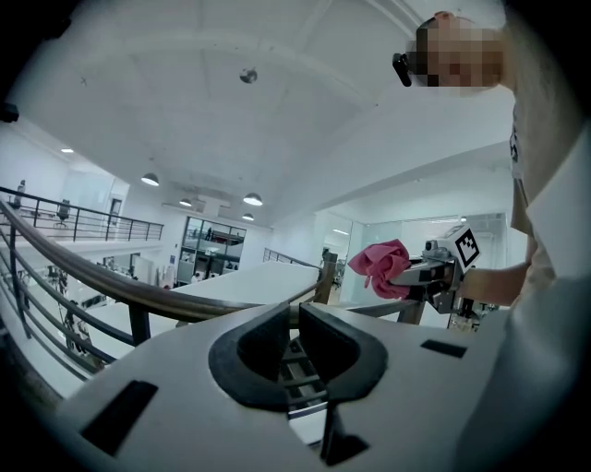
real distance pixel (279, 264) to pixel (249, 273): 46 cm
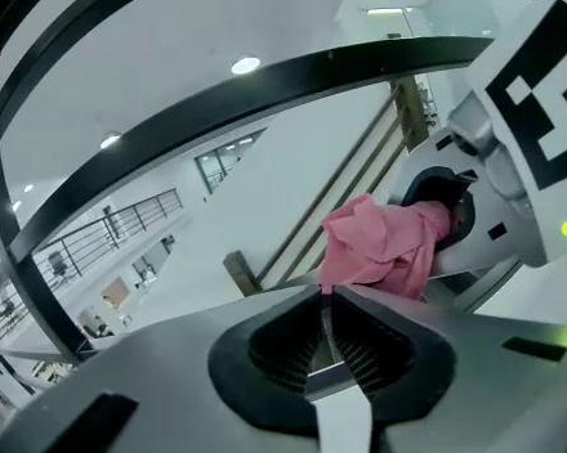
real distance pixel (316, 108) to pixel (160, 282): 246 cm
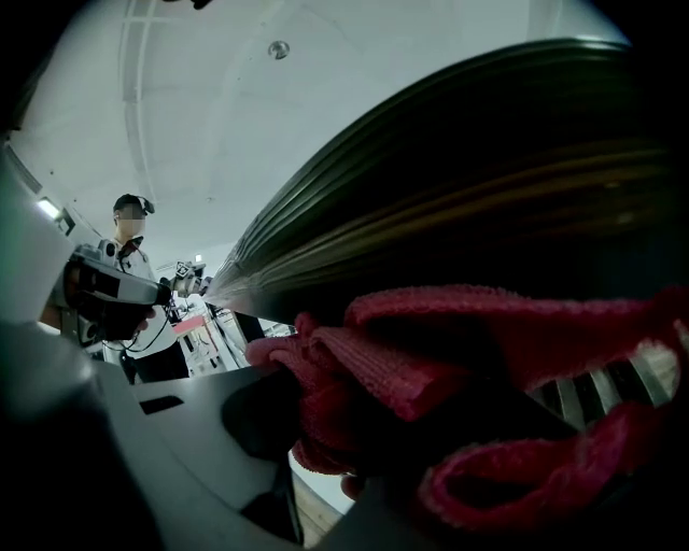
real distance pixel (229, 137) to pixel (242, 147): 38 cm
